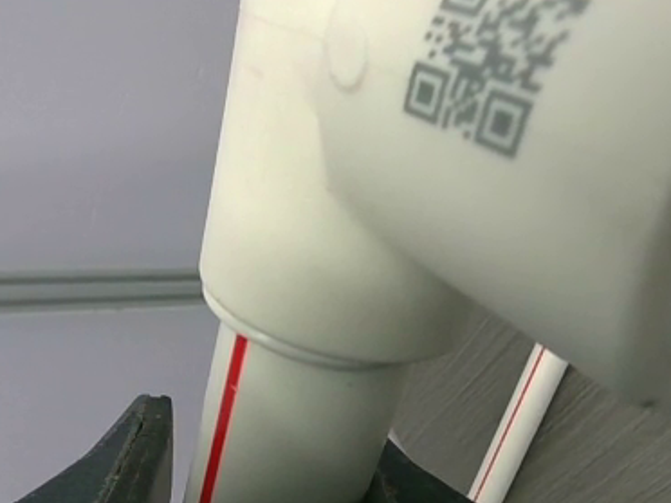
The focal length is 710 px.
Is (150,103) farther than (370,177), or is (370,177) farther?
(150,103)

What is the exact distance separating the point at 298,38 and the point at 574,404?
1.561 ft

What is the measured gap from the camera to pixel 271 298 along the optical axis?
0.258 feet

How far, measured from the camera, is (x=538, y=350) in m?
0.506

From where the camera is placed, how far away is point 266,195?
2.97 inches

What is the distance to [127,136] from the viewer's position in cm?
60.5

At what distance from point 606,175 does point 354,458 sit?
0.174 ft

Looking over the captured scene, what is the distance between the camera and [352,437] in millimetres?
88

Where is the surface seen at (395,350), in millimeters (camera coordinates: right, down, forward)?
(7, 11, 80)

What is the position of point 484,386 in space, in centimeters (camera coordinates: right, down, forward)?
(11.7, 10.7, 56.4)

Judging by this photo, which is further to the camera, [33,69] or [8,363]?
[8,363]

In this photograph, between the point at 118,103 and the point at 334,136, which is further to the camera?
the point at 118,103

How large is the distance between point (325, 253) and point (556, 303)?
0.082 ft

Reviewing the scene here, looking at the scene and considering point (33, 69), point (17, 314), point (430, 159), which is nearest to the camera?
point (430, 159)

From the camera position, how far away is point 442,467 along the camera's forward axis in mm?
601

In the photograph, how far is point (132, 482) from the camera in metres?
0.090

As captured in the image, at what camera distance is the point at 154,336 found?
2.310 ft

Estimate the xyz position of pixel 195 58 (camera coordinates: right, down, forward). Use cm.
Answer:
(-11.4, -15.6, 58.4)

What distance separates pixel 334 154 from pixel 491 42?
19 mm

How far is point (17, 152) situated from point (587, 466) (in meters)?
0.494

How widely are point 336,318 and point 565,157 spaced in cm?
3.2

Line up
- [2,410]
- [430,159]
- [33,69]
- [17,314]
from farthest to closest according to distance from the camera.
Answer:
[17,314] > [2,410] > [33,69] > [430,159]

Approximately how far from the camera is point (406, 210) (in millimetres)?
65
